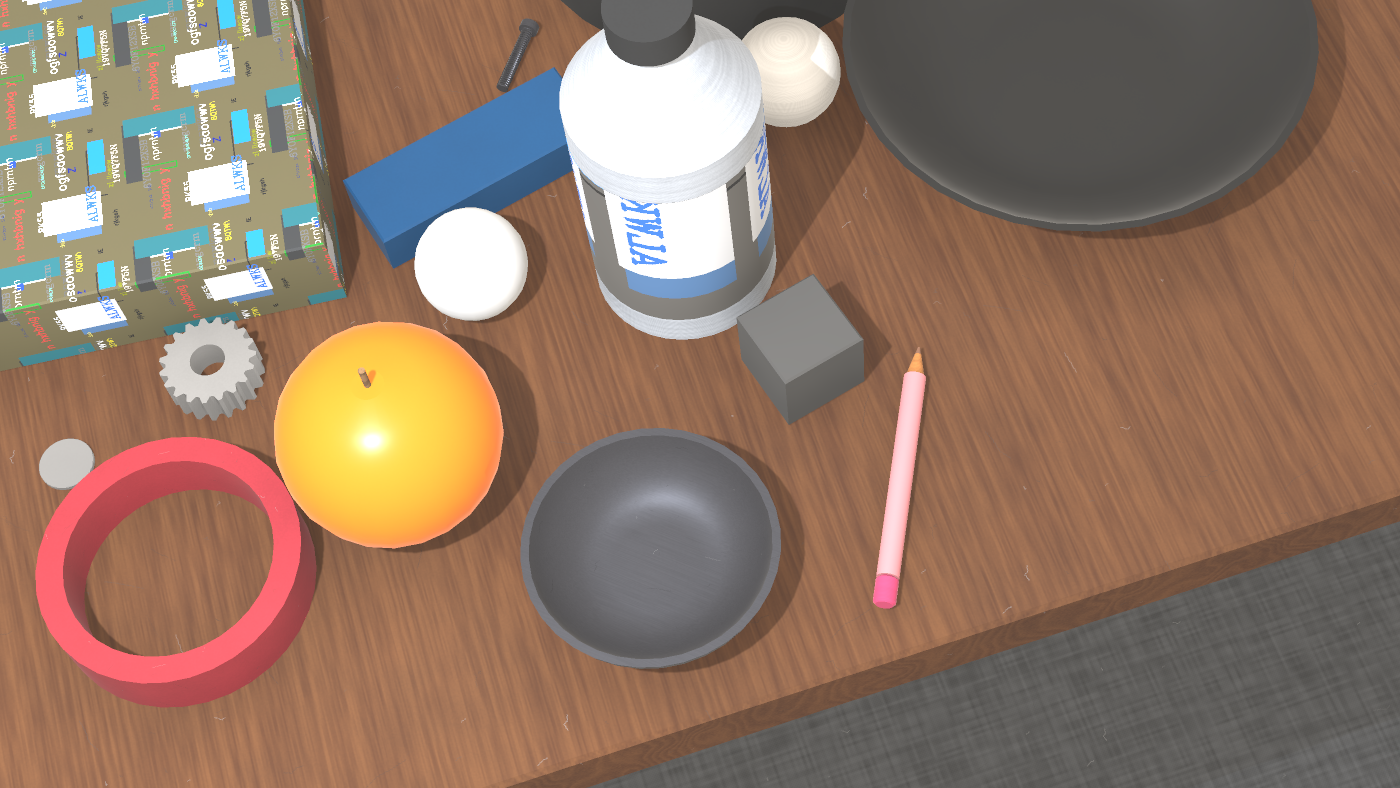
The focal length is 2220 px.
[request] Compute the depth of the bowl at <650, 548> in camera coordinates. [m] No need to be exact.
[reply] 0.80 m.
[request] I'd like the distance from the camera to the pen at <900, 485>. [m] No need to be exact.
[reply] 0.80 m.
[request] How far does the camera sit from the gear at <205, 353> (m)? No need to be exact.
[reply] 0.85 m.
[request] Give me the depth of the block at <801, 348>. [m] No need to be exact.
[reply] 0.80 m.
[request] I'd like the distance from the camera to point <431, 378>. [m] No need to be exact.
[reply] 0.76 m.
